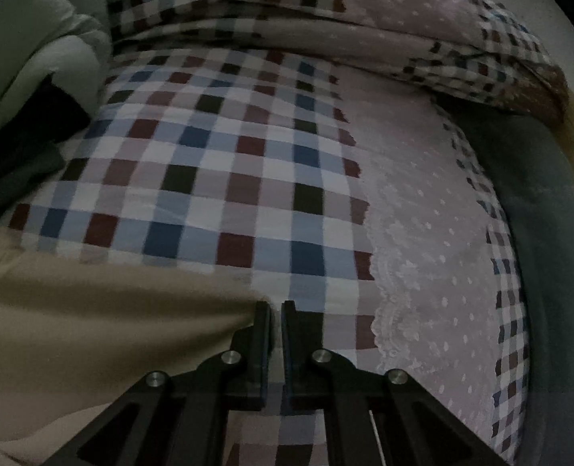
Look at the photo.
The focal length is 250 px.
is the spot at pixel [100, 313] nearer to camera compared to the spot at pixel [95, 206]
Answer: Yes
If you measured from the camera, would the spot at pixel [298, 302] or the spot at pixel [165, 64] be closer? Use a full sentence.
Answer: Measured from the camera, the closer of the spot at pixel [298, 302] and the spot at pixel [165, 64] is the spot at pixel [298, 302].
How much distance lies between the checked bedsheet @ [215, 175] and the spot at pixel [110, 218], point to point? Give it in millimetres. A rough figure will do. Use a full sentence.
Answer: The Euclidean distance from the checked bedsheet @ [215, 175] to the spot at pixel [110, 218] measures 88 mm.
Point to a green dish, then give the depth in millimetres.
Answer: I can't spot any green dish.
